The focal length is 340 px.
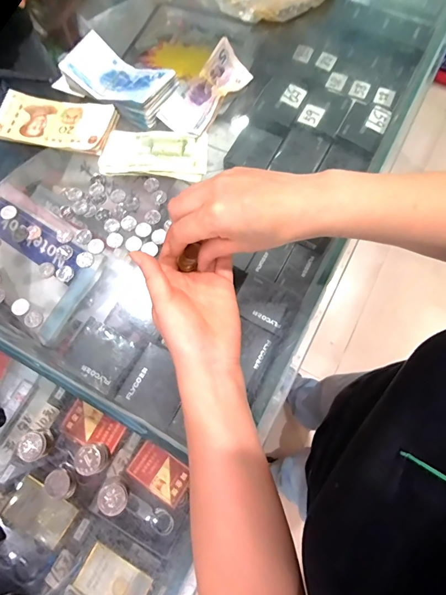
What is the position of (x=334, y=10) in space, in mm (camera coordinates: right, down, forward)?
(194, -499, 596)

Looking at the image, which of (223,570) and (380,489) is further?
(223,570)

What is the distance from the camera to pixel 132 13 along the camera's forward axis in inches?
56.24

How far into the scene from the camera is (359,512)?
0.650ft

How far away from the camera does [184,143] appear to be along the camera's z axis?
0.43 metres

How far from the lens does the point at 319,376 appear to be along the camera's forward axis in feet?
4.34

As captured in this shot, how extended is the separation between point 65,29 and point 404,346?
1.85m

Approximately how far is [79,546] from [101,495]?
0.24 m

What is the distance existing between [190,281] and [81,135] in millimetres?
259

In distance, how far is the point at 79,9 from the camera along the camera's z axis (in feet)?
4.78

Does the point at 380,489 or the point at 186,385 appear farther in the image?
the point at 186,385

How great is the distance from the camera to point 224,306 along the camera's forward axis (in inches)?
12.15

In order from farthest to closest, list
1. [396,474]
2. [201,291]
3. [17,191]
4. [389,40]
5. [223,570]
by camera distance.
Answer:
[389,40]
[17,191]
[201,291]
[223,570]
[396,474]

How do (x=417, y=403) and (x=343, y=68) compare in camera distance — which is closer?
(x=417, y=403)

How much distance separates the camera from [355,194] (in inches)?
10.51

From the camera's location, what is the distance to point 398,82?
0.62m

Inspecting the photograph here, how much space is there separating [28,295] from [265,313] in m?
0.35

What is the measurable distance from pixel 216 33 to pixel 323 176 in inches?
29.19

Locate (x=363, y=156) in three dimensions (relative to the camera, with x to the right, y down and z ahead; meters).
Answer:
(0.201, -0.202, 0.492)

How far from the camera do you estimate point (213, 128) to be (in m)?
0.69

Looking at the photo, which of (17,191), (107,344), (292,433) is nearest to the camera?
(107,344)

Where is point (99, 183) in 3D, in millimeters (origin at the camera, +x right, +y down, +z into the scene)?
(-148, -136, 411)

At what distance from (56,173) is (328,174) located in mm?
567
